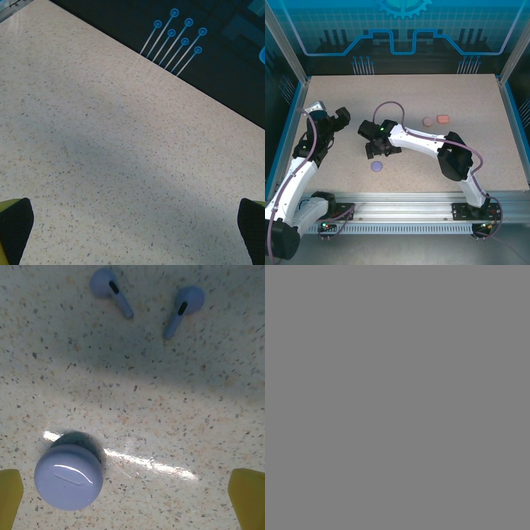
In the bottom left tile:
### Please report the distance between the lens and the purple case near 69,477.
15 cm

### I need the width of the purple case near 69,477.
5 cm

